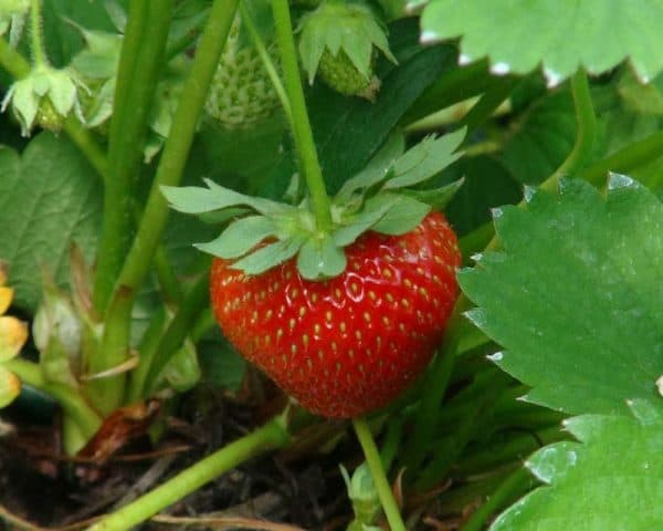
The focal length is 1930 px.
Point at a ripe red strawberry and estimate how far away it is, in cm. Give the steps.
Position in the image: (346, 319)
Opposite edges: (238, 347), (456, 288)
Size in the image = sqrt((456 - 238)**2 + (347 - 288)**2) = 226 px
True size ~ 3.3 cm
Depth = focal length * true size / size in the image = 1930 * 3.3 / 226 = 28.2 cm
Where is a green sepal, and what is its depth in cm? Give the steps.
Position in the image: (218, 199)
Opposite edges: (161, 191), (295, 209)
Size in the image = sqrt((295 - 161)**2 + (209 - 191)**2) = 135 px
True size ~ 2.0 cm
Depth = focal length * true size / size in the image = 1930 * 2.0 / 135 = 28.6 cm
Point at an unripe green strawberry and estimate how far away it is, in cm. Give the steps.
Position in the image: (241, 85)
Opposite edges: (238, 17), (241, 127)
Size in the image = sqrt((241 - 238)**2 + (127 - 17)**2) = 110 px
True size ~ 1.7 cm
Depth = focal length * true size / size in the image = 1930 * 1.7 / 110 = 29.8 cm
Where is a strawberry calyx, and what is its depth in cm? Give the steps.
Position in the image: (349, 211)
Opposite edges: (197, 245), (460, 180)
Size in the image = sqrt((460 - 197)**2 + (245 - 180)**2) = 271 px
True size ~ 4.0 cm
Depth = focal length * true size / size in the image = 1930 * 4.0 / 271 = 28.5 cm
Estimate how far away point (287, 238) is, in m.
0.279
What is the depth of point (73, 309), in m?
0.323
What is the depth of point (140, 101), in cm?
29.4
